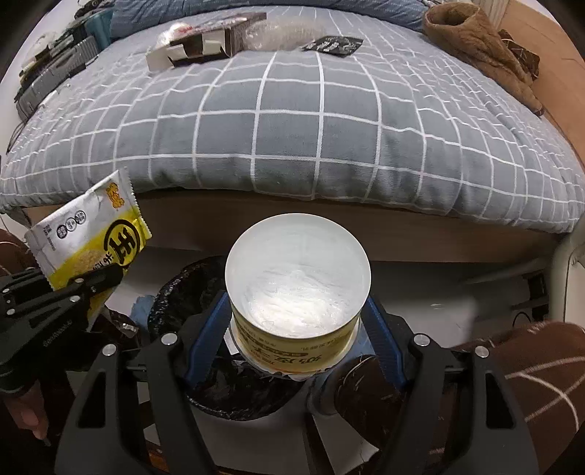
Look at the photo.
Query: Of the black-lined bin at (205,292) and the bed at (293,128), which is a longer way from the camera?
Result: The farther one is the black-lined bin.
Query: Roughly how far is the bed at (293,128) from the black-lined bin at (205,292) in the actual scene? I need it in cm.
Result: Just about 35.6 centimeters.
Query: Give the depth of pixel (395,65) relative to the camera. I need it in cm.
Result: Maybe 21.5 centimeters.
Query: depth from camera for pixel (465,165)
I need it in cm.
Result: Roughly 16.3 centimeters from the viewpoint.
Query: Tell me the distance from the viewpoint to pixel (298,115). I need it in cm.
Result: Close to 15.2 centimeters.
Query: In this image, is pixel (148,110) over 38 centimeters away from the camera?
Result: No.
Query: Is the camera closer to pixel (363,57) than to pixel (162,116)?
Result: No.
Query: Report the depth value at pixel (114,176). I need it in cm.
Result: About 13.0 centimeters from the camera.
